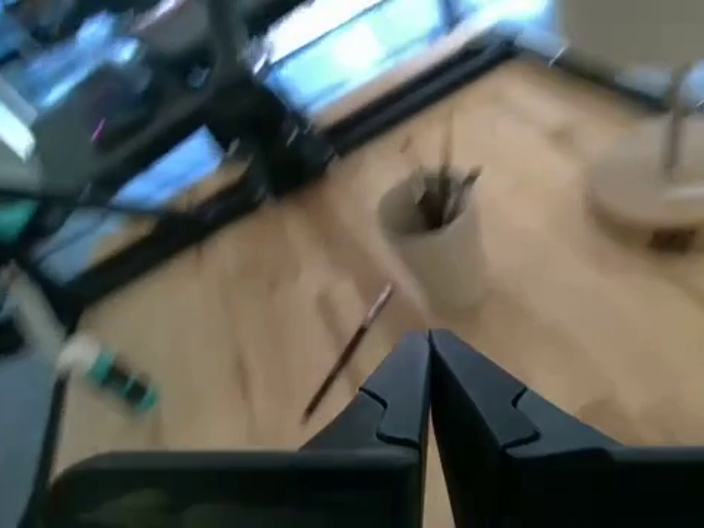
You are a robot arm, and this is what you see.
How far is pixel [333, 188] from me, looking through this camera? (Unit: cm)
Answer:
63 cm.
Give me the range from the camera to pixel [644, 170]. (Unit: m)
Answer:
0.39 m.
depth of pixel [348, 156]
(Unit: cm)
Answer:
67 cm.
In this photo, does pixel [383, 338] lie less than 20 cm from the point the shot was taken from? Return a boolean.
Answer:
False
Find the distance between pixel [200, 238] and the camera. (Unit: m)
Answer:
0.68 m.
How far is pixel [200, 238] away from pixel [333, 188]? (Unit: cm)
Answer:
21 cm.
